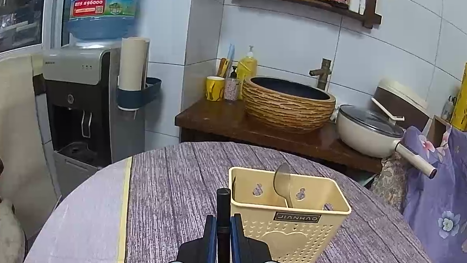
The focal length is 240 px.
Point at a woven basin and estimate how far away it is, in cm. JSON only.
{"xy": [293, 106], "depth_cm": 77.2}
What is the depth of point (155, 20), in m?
0.774
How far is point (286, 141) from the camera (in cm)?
79.3
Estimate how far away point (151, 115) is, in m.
0.964
